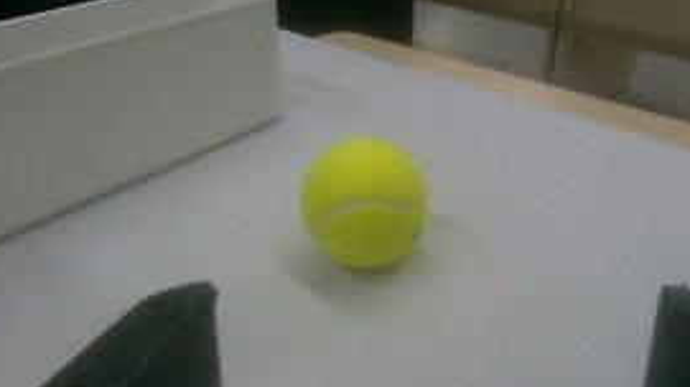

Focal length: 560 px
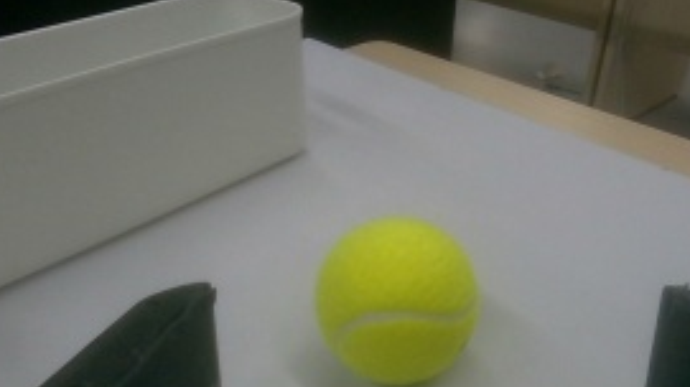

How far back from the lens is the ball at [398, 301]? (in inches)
Around 7.8 inches
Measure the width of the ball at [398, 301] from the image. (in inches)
Around 2.5 inches
